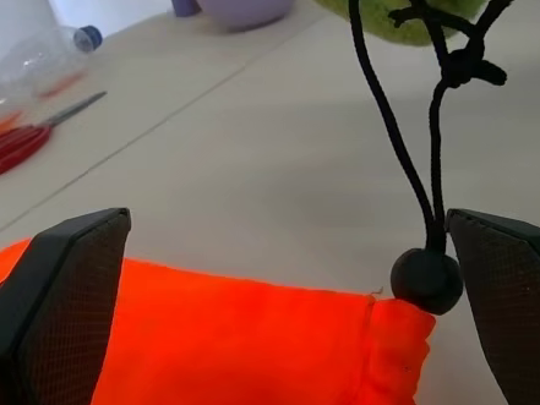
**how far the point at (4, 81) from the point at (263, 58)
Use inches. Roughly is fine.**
10

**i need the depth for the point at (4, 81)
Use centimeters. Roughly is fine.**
45

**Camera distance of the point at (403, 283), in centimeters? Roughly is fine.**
10

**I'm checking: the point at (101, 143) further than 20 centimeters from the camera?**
Yes.

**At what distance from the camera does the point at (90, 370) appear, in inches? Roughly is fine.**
3

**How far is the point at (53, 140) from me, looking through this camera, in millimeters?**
401

